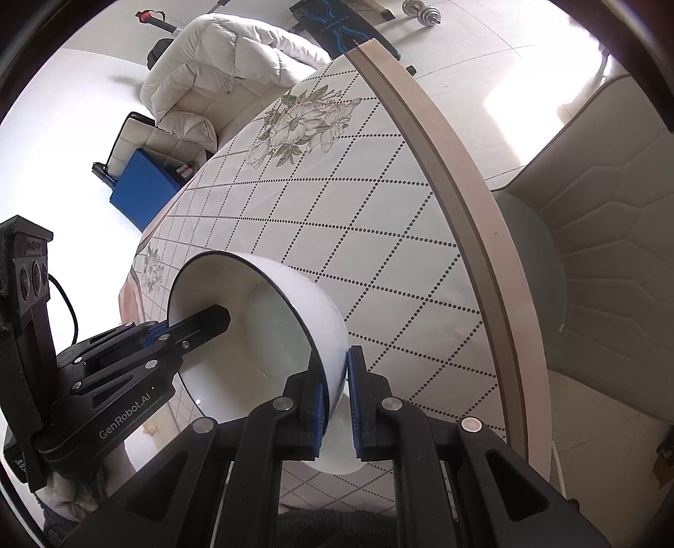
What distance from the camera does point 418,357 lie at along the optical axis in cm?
24.6

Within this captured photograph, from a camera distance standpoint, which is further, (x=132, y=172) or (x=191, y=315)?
(x=132, y=172)

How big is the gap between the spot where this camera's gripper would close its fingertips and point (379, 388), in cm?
4.5

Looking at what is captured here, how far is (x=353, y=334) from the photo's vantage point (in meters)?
0.280

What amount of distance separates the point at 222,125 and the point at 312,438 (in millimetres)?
1092

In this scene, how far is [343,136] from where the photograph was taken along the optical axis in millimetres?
275

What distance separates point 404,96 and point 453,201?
0.142m

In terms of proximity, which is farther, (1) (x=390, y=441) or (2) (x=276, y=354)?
(2) (x=276, y=354)

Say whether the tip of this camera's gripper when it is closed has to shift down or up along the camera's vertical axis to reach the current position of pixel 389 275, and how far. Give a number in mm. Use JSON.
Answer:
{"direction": "up", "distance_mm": 47}

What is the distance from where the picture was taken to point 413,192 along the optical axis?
24.0 cm

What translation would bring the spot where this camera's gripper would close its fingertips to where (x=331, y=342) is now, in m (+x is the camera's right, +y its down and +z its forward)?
(-0.002, -0.014, -0.025)

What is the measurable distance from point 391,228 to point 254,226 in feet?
0.654

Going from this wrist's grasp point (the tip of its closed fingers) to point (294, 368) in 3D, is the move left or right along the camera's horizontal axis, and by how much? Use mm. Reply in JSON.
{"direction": "left", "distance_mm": 28}

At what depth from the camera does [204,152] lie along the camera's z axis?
93.8 centimetres

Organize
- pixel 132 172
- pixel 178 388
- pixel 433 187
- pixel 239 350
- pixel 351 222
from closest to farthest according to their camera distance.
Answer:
pixel 239 350, pixel 433 187, pixel 351 222, pixel 178 388, pixel 132 172

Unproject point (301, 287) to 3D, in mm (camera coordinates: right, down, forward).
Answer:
(-14, 1, 108)

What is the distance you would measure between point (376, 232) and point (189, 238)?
378 mm

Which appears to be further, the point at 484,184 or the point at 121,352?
the point at 484,184

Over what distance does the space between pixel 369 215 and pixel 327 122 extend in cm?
14.3

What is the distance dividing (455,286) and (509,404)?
5.33 inches

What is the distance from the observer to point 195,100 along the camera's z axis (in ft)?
2.145

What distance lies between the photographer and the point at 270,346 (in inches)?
6.60

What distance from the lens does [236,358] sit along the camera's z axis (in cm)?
16.5

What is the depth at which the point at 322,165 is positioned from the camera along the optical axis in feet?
0.952

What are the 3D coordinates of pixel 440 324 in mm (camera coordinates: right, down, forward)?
(102, 37, 234)

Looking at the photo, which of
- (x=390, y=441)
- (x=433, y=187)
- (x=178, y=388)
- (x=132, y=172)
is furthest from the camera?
(x=132, y=172)

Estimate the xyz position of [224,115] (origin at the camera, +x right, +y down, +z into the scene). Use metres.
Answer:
(-0.422, -0.651, 0.770)
